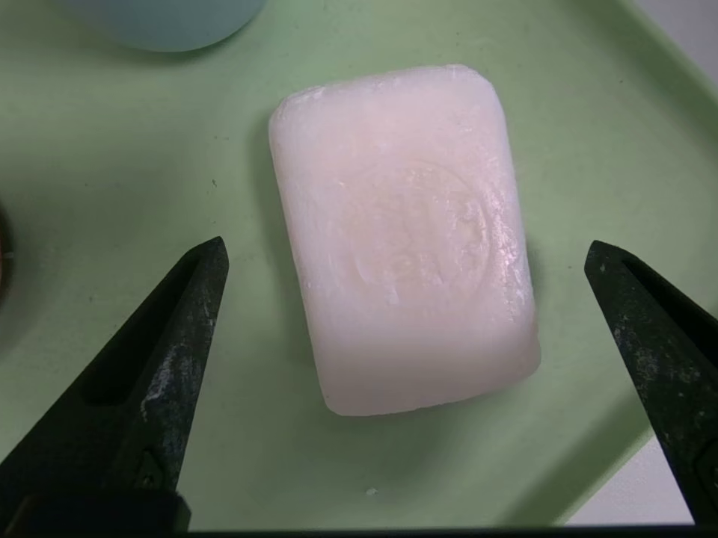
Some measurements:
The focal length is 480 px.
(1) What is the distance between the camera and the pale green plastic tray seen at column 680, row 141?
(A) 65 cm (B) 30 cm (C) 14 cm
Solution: (C) 14 cm
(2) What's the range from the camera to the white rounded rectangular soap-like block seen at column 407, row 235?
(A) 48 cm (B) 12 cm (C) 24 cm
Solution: (B) 12 cm
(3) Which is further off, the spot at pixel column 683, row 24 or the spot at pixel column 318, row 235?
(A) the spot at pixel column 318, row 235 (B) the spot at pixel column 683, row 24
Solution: (B) the spot at pixel column 683, row 24
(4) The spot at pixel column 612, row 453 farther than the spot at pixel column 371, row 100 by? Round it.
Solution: 3 cm
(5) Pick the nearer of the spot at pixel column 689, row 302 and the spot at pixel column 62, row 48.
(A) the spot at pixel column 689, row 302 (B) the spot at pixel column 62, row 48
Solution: (A) the spot at pixel column 689, row 302
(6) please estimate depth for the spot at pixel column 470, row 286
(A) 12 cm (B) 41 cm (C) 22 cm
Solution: (A) 12 cm
